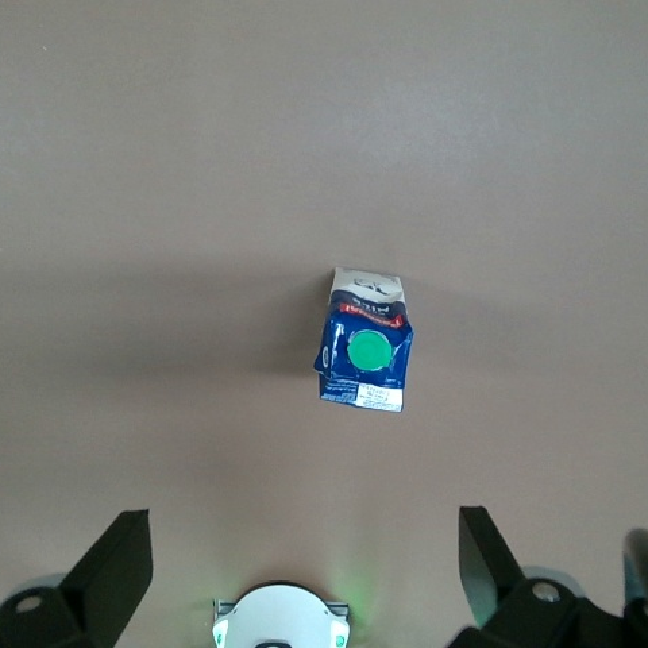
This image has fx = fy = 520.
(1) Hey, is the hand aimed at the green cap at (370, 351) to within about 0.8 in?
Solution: No
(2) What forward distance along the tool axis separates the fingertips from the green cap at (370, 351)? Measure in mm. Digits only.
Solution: 252
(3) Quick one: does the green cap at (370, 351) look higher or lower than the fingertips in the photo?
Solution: Higher
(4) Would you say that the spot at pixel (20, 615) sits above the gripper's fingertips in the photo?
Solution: No
